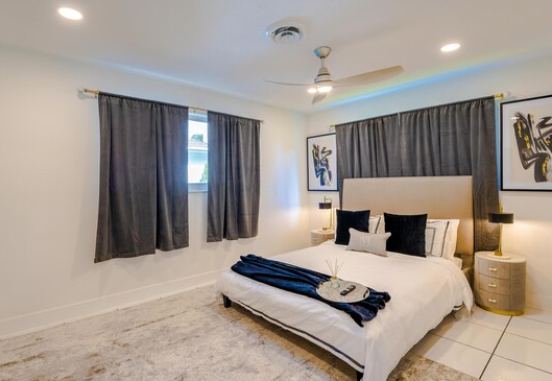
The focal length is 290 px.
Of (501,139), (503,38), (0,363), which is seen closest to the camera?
(0,363)

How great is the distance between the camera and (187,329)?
109 inches

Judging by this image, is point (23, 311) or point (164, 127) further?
point (164, 127)

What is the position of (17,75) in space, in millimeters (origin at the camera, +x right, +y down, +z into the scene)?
(-2468, -1094, 2730)

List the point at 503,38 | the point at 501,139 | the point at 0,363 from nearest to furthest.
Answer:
the point at 0,363 < the point at 503,38 < the point at 501,139

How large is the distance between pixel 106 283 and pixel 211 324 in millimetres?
1347

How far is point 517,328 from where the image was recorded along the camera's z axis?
8.83 ft

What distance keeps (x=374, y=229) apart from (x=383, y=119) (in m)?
1.65

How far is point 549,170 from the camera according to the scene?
2.99 meters

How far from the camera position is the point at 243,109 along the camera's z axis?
4500 millimetres

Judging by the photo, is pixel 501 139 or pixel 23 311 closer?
pixel 23 311

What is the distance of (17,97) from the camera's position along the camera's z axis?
8.97 feet

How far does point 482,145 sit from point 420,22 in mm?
1763

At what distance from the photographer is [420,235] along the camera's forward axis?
323cm

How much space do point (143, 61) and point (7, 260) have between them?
234cm

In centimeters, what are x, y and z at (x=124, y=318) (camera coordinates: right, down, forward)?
(-158, 134, 300)

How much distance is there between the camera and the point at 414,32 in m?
2.54

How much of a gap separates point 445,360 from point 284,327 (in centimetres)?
125

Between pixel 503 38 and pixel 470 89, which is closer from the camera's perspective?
pixel 503 38

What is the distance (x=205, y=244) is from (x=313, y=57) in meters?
2.76

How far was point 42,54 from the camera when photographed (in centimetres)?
285

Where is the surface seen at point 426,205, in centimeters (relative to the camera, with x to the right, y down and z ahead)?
(191, 19, 370)

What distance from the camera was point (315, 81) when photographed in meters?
2.63
